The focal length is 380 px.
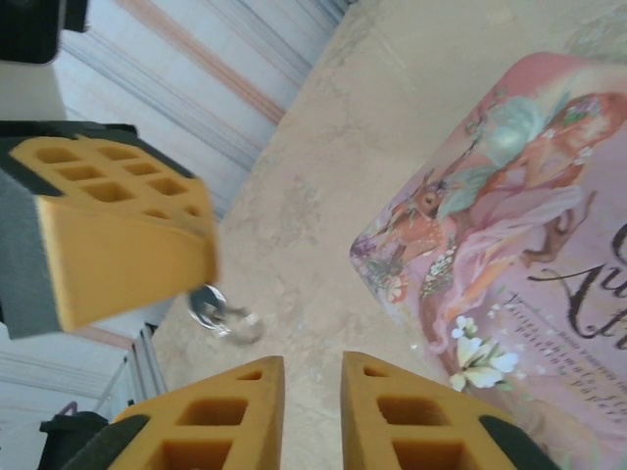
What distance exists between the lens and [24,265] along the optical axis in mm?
94

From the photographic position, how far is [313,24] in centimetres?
70.7

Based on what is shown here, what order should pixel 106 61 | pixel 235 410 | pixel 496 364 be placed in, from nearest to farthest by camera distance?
pixel 235 410, pixel 496 364, pixel 106 61

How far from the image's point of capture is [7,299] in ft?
0.333

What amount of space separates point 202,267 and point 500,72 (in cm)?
37.4

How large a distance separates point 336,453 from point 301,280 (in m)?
0.187

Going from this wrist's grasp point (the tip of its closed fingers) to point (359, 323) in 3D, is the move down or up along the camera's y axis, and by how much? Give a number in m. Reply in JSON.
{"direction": "down", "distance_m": 0.047}

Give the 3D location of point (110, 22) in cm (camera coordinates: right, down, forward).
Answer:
(-30.5, -31.5, 56.3)

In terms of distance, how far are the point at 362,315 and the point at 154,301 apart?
0.908ft

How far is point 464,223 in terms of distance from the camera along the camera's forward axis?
0.717 feet

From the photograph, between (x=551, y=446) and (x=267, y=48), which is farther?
(x=267, y=48)

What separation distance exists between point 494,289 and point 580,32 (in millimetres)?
271

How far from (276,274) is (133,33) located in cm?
43.7

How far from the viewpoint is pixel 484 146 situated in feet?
0.759

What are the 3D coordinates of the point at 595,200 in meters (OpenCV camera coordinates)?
(0.128, -0.015, 0.174)

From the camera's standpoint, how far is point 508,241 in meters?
0.195

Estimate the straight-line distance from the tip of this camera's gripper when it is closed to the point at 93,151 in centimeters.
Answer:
9.7

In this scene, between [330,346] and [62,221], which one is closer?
[62,221]

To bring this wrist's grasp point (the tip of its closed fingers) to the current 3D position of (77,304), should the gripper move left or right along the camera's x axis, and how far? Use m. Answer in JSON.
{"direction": "left", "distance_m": 0.059}

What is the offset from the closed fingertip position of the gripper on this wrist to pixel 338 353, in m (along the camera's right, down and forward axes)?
(0.021, 0.076, 0.262)

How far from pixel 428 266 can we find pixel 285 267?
276 mm

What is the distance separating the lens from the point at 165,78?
2.041 ft

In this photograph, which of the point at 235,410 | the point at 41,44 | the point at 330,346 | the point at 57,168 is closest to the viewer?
the point at 235,410

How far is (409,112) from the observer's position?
43.7 cm

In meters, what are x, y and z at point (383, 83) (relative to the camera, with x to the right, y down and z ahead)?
(0.089, -0.197, 0.500)

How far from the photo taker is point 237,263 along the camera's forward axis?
572 mm

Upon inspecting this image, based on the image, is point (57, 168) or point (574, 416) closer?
point (57, 168)
